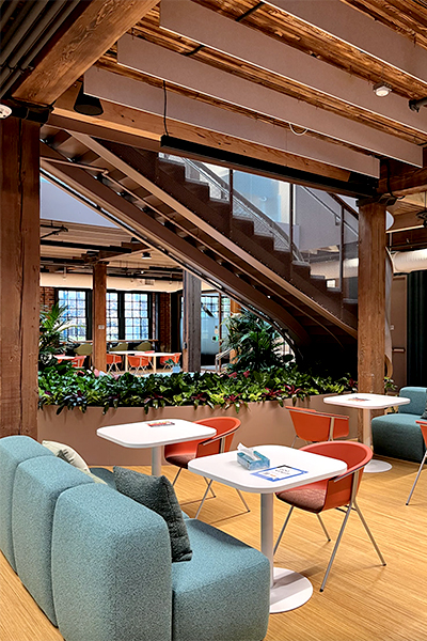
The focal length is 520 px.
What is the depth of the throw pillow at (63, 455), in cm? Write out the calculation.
Endpoints: (42, 441), (89, 469)
Physical size ≈ 35.8 cm
Apparent size = √((89 - 42)² + (469 - 441)²) = 55 px
Distance = focal length × physical size / apparent size = 520 × 35.8 / 55 = 338.5 cm
